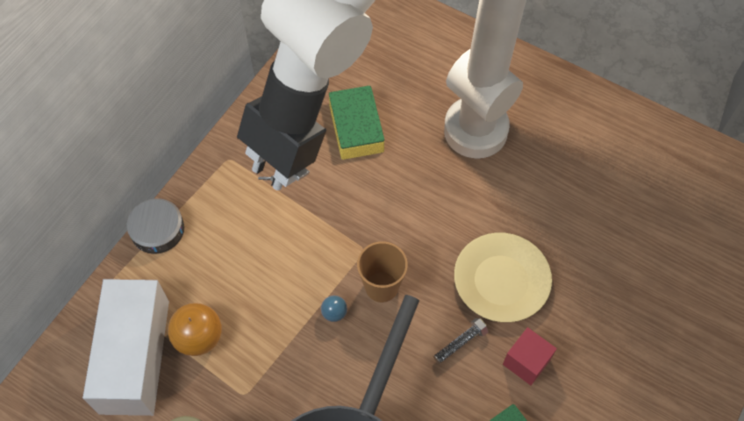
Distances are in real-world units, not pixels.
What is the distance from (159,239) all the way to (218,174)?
0.16m

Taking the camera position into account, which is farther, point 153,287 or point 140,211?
point 140,211

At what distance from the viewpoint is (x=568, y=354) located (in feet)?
4.41

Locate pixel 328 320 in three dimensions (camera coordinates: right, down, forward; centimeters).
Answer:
(-6.5, 16.5, 135.0)

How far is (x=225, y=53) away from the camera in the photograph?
6.992ft

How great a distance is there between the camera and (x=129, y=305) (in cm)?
129.0

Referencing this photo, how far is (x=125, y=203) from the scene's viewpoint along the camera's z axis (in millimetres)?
2048

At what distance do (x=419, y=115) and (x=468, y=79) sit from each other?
18.6 centimetres

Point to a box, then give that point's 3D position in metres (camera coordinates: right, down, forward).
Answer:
[126,347], at (-0.342, 0.192, 1.261)

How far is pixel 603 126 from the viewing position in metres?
1.53

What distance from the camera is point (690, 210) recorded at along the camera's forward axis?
145.7 centimetres

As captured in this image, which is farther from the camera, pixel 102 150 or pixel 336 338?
pixel 102 150

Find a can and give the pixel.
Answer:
(155, 225)

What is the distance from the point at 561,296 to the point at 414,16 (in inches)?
23.21

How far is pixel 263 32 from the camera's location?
9.240 ft

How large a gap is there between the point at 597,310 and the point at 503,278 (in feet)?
0.49

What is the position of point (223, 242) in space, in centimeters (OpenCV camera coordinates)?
(-23.6, 5.1, 143.0)

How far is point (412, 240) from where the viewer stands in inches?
56.36
